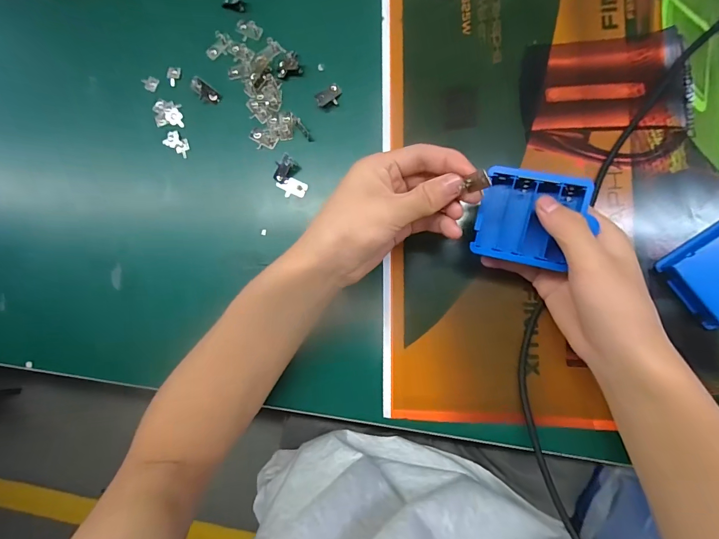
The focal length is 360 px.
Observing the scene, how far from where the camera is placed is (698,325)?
0.292 m

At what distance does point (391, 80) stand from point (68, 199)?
35.5cm

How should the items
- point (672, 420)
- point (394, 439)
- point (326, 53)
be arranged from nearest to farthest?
point (672, 420) → point (326, 53) → point (394, 439)

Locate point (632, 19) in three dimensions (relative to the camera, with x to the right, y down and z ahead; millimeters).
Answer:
(237, -217, 315)

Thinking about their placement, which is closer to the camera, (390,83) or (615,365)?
(615,365)

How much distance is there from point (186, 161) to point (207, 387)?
0.229 m

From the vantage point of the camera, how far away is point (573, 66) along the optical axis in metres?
0.321

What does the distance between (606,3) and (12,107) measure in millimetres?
606

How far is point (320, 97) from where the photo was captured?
342mm

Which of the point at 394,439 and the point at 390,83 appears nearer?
the point at 390,83

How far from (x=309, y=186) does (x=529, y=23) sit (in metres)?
0.248

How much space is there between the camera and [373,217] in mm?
248

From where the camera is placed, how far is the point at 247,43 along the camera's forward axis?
0.366 meters

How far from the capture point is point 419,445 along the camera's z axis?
0.398 m

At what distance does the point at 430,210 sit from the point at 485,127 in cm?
12.9

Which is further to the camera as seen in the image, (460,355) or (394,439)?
(394,439)

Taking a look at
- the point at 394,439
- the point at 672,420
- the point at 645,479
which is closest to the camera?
the point at 672,420

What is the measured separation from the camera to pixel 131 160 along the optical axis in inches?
14.96

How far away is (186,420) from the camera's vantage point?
27.6 centimetres

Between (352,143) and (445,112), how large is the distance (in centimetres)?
9.0

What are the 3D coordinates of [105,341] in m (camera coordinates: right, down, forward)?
(-0.265, 0.075, 0.378)

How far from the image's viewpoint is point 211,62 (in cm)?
37.1

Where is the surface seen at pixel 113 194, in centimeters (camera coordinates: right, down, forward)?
(-25.6, -7.8, 37.8)
